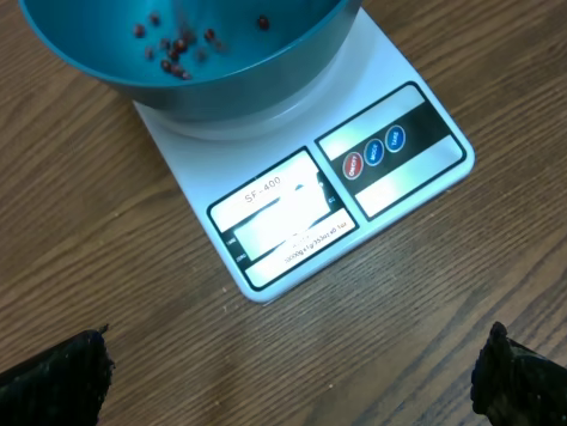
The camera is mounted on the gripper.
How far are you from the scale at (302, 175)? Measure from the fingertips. Roughly 13.6 cm
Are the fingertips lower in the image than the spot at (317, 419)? No
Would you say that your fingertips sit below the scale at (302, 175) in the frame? Yes
